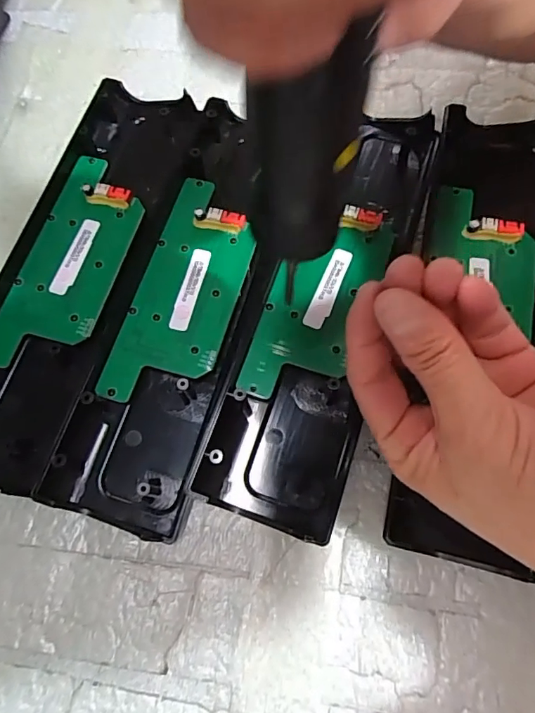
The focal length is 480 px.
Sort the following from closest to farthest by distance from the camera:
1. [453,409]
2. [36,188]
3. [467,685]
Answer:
[453,409]
[467,685]
[36,188]

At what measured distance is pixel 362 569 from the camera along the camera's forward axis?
0.225 meters

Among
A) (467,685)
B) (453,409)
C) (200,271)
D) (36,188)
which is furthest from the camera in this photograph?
(36,188)

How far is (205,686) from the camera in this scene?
212 mm

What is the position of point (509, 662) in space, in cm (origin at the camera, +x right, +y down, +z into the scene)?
(10.2, 12.9, 21.1)

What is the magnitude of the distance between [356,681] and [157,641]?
0.287 ft

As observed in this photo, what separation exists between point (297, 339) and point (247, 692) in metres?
0.158

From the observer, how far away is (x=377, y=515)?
230mm

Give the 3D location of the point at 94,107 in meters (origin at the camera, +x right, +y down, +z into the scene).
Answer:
(-0.111, -0.160, 0.294)

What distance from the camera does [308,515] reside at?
0.227 metres

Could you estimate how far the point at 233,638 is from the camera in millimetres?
216

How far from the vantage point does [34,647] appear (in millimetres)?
217

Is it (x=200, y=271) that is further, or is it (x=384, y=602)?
(x=200, y=271)

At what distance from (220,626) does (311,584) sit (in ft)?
0.146

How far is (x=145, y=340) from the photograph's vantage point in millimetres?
249

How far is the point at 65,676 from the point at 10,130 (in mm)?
318

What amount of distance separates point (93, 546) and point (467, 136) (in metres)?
0.316

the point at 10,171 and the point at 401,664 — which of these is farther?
the point at 10,171

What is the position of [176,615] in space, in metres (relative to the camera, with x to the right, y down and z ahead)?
(-0.041, 0.116, 0.219)

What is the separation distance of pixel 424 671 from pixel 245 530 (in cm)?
9.4

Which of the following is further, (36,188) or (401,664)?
(36,188)

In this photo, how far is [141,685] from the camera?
211 mm

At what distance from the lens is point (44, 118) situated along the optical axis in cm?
31.0
